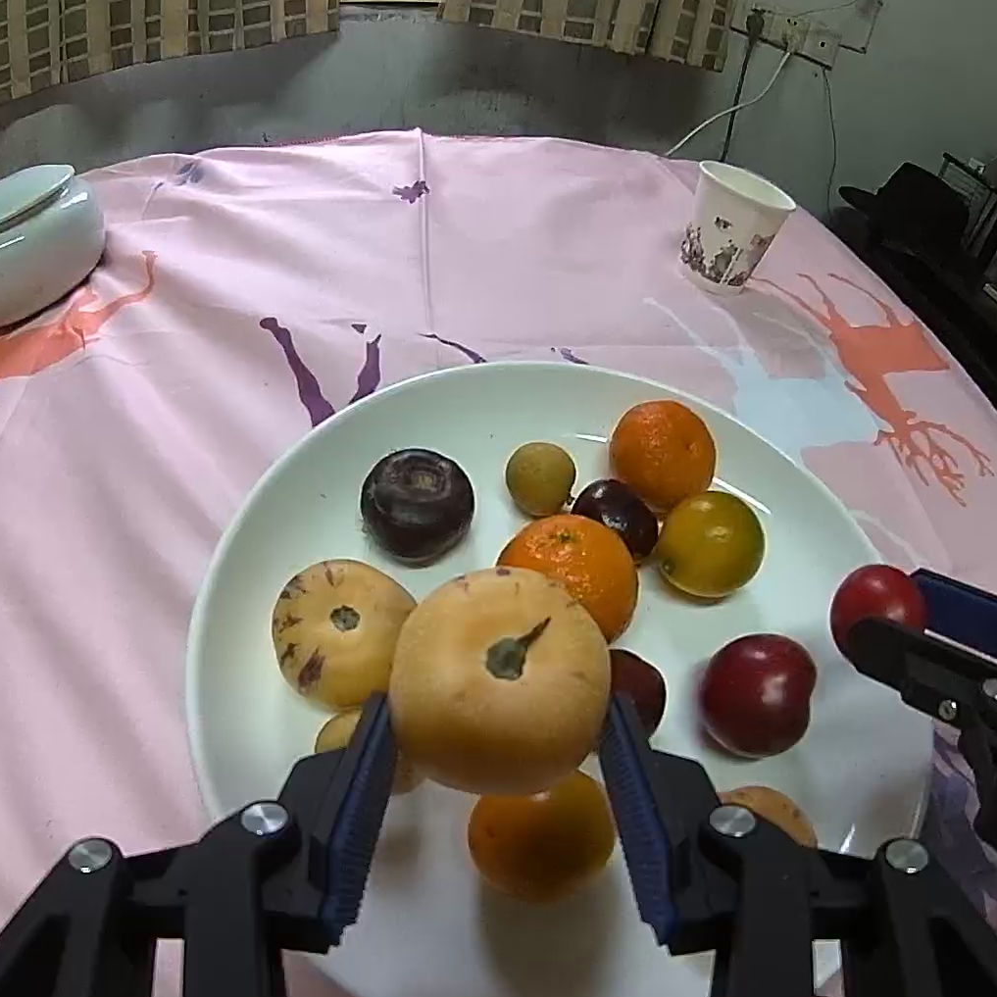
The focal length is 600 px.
**Please determine how far apart the dark wrinkled fruit located at x=417, y=498 and the yellow fruit located at x=711, y=537 are.**
Around 10.4cm.

**How wide is the dark wrinkled fruit located at x=417, y=498, so I know how far to open the claw?**
Around 4.1cm.

**distance from camera to the dark wrinkled fruit located at x=417, y=498?**
Around 20.8cm.

